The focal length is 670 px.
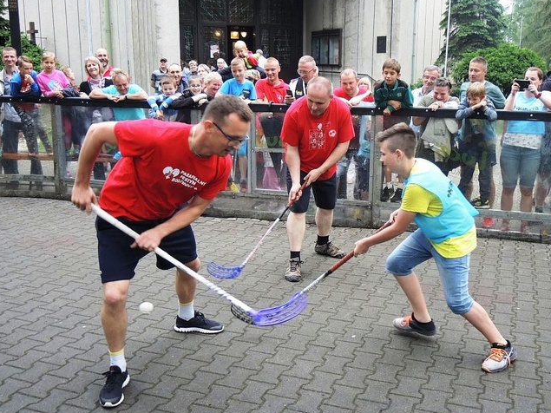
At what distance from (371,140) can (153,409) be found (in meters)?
4.85

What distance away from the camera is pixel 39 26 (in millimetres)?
16266

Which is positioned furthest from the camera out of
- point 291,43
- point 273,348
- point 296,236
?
point 291,43

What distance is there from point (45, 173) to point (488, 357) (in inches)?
275

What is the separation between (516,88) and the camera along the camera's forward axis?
794cm

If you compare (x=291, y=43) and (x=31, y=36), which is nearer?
(x=31, y=36)

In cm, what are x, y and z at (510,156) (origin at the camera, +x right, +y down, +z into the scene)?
(262, -56, 741)

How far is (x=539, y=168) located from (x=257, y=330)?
4043mm

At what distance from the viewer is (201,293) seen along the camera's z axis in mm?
5825

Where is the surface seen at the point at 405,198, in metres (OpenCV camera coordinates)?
(0.84, -0.05, 4.32)

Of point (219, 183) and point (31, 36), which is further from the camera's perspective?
point (31, 36)

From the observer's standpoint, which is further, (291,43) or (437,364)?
(291,43)

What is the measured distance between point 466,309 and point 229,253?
3.14m

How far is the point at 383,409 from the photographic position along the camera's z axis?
12.8ft

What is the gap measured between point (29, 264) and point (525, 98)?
5.86 m

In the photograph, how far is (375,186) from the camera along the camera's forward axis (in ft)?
26.2

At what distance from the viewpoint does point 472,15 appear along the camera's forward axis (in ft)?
87.4

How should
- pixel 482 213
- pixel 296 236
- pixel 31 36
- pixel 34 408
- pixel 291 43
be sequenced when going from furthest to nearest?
pixel 291 43 > pixel 31 36 > pixel 482 213 > pixel 296 236 > pixel 34 408

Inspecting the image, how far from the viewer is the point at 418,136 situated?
773cm

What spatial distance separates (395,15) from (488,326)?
48.5 ft

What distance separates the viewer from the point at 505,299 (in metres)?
5.72

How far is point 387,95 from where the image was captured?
7.75 m

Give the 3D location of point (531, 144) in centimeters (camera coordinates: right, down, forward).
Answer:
(282, -68, 733)
